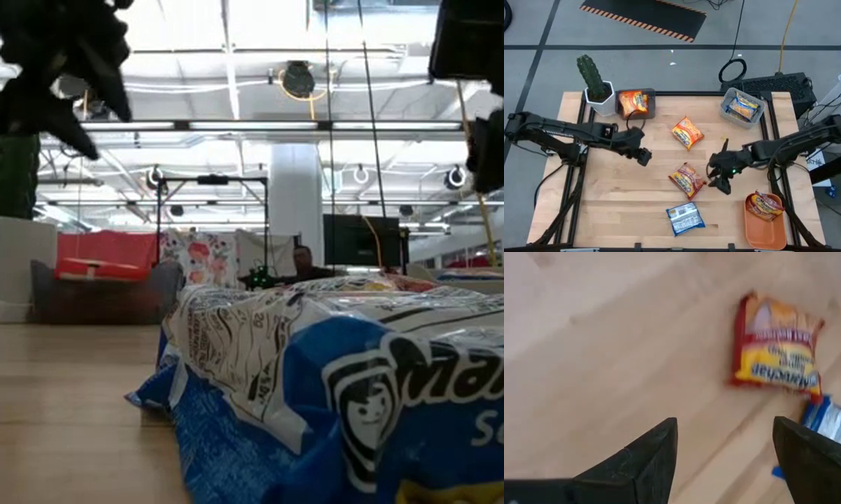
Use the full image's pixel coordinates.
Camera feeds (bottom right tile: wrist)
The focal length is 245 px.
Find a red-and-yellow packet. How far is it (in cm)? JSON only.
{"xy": [774, 351], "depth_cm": 26.2}
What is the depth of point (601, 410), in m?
0.217
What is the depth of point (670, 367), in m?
0.249
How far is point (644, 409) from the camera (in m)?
0.236
